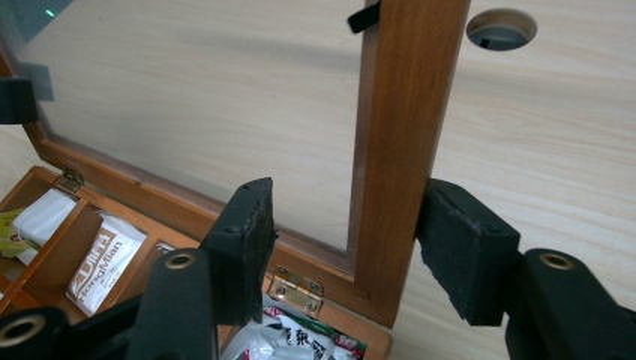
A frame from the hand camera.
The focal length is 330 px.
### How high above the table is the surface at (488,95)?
Approximately 0.0 cm

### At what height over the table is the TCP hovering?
Approximately 9.4 cm

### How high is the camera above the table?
Approximately 19.5 cm

